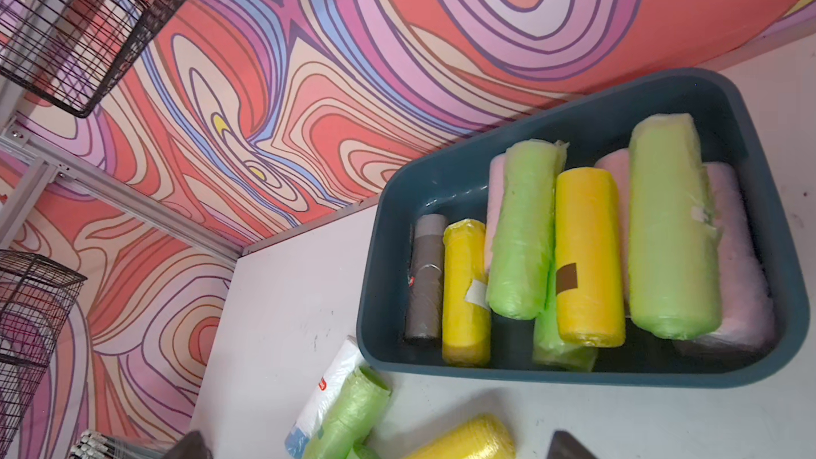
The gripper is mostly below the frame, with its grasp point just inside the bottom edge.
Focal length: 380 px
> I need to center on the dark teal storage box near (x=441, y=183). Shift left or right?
Right.
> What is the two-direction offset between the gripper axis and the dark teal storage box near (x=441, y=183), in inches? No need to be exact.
Right by 3 inches; down by 3 inches.
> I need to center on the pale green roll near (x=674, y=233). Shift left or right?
Right.
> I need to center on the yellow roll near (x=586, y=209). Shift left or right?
Right.
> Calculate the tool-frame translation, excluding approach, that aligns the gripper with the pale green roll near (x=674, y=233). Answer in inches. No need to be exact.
Right by 8 inches; down by 1 inch.
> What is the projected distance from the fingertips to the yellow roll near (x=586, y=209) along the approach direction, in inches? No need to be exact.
9 inches.
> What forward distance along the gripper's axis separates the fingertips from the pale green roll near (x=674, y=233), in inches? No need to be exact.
7 inches.
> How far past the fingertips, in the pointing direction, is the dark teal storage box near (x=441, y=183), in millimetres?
423 millimetres.
